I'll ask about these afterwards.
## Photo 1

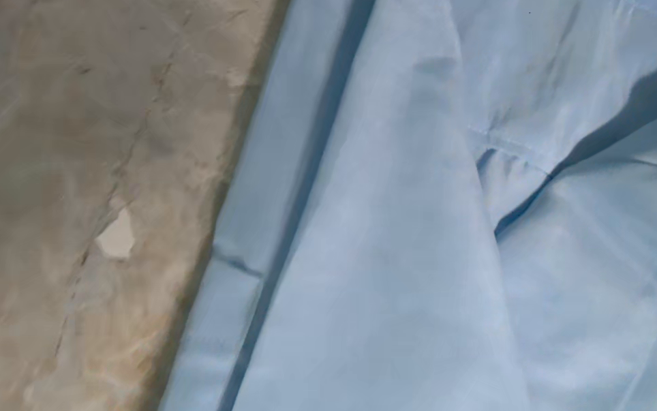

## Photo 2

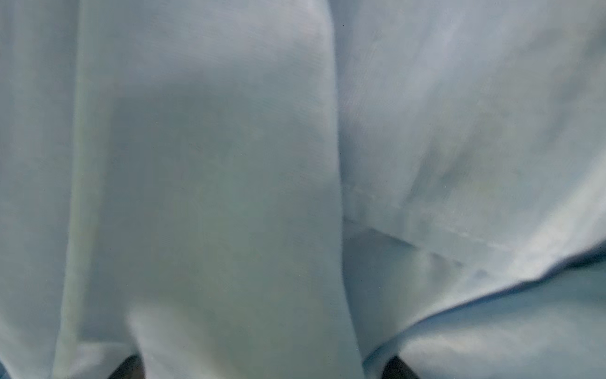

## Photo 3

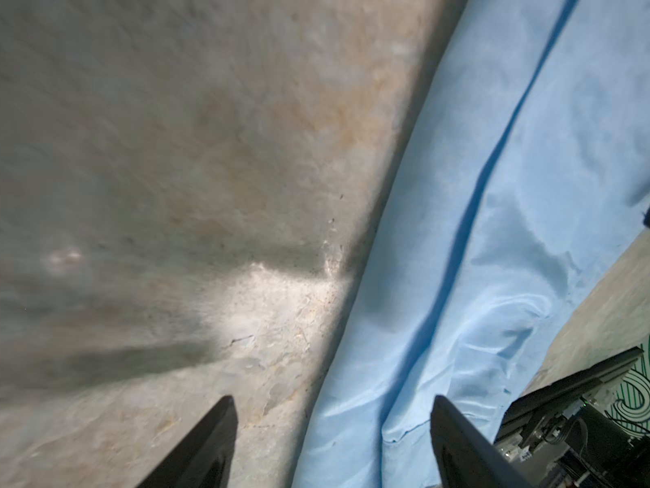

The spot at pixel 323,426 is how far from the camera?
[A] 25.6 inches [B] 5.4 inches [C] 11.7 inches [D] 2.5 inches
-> [B] 5.4 inches
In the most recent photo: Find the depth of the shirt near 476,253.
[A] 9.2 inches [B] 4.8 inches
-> [B] 4.8 inches
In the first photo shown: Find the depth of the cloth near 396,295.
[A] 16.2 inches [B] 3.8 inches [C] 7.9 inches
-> [C] 7.9 inches
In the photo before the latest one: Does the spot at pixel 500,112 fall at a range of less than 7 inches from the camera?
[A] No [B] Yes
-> [B] Yes
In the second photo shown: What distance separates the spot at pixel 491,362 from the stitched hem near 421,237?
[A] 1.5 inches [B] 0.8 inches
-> [A] 1.5 inches
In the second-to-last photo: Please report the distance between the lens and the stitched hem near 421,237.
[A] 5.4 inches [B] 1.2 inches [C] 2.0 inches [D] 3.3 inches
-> [D] 3.3 inches
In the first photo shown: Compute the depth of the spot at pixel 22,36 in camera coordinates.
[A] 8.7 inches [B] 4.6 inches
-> [A] 8.7 inches
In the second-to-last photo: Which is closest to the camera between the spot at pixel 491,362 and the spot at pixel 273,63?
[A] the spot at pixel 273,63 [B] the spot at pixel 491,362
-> [A] the spot at pixel 273,63
